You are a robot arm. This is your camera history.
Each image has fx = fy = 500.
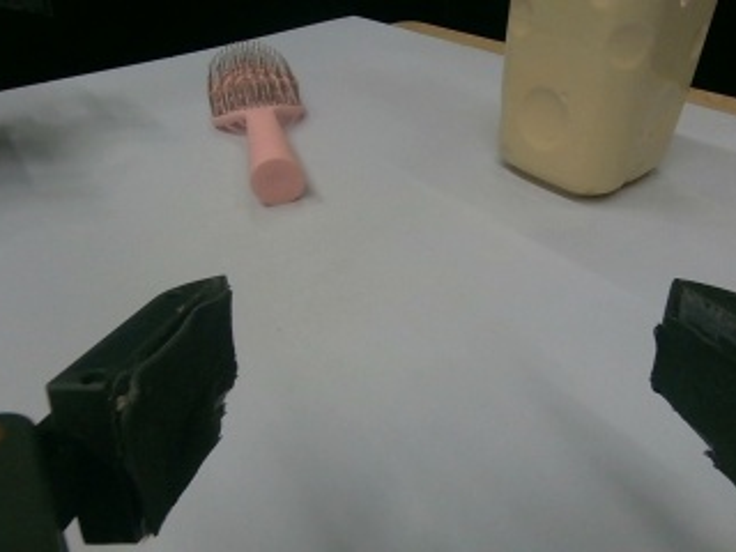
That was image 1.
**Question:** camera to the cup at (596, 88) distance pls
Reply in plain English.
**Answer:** Looking through the camera, the cup at (596, 88) is about 0.234 m away.

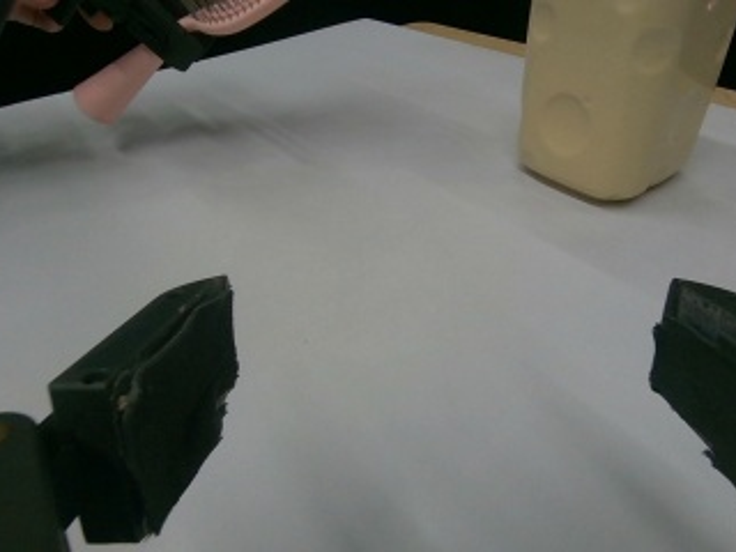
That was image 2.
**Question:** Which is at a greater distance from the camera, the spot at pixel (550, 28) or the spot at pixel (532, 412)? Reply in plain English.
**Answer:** Comparing the spot at pixel (532, 412) and the spot at pixel (550, 28), the more distant object is the spot at pixel (550, 28).

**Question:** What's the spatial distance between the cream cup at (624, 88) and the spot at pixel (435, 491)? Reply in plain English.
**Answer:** Straight-line distance, the cream cup at (624, 88) to the spot at pixel (435, 491): 0.199 m.

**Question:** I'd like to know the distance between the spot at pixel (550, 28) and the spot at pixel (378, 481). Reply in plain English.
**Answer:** From the spot at pixel (550, 28) to the spot at pixel (378, 481) it is 0.226 m.

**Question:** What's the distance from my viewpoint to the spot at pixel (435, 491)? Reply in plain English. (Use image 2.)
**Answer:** From where the picture was taken, the spot at pixel (435, 491) is about 0.159 m away.

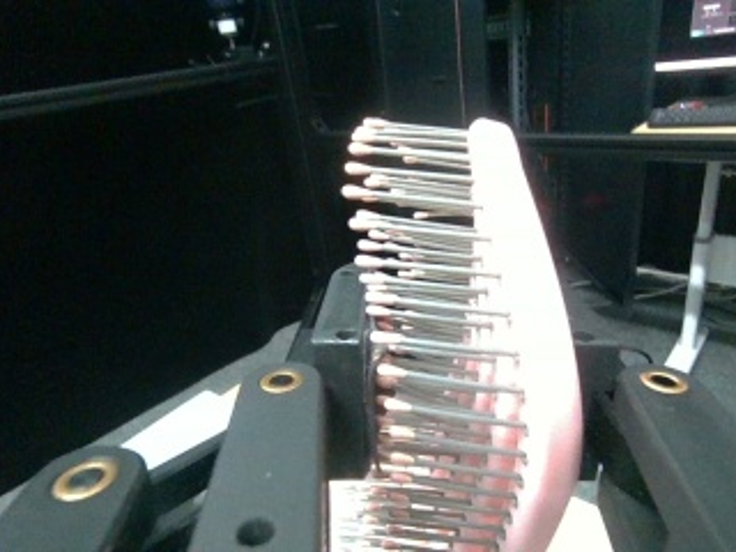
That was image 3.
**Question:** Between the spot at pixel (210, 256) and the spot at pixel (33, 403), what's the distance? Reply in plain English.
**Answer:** Measured in 3D, the distance from the spot at pixel (210, 256) to the spot at pixel (33, 403) is 0.533 m.

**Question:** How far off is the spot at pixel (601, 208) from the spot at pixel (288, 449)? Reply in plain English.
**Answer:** Between the spot at pixel (288, 449) and the spot at pixel (601, 208), the distance is 1.768 m.

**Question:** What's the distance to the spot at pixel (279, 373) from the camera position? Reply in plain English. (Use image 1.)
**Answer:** Relative to the camera, the spot at pixel (279, 373) sits at a depth of 0.197 m.

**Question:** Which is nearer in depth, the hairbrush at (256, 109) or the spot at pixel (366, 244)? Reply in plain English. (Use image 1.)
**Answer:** In the comparison between the hairbrush at (256, 109) and the spot at pixel (366, 244), the closer to the camera is the spot at pixel (366, 244).

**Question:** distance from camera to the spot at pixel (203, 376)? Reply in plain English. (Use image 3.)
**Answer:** From where the picture was taken, the spot at pixel (203, 376) is about 1.485 m away.

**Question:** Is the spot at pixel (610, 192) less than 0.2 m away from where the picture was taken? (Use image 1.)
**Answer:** No

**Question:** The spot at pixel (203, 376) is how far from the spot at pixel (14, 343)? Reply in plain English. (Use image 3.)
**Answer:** A string stretched from the spot at pixel (14, 343) to the spot at pixel (203, 376) would measure 0.481 m.

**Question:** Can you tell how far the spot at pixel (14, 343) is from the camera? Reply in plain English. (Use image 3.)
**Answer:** The distance from the camera to the spot at pixel (14, 343) is 1.137 m.

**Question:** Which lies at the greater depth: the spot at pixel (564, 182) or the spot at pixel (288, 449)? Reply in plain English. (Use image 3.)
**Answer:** Of the two, the spot at pixel (564, 182) and the spot at pixel (288, 449), the farther is the spot at pixel (564, 182).

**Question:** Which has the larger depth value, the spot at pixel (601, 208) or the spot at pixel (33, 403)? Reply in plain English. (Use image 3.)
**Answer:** Of the pair the spot at pixel (601, 208) and the spot at pixel (33, 403), the one farther out is the spot at pixel (601, 208).

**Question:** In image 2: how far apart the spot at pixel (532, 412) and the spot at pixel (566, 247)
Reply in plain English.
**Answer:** A straight line from the spot at pixel (532, 412) to the spot at pixel (566, 247) would be 0.105 m long.

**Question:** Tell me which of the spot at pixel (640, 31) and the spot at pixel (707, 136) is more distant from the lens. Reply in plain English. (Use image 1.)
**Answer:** Of the spot at pixel (640, 31) and the spot at pixel (707, 136), the more distant from the viewpoint is the spot at pixel (707, 136).

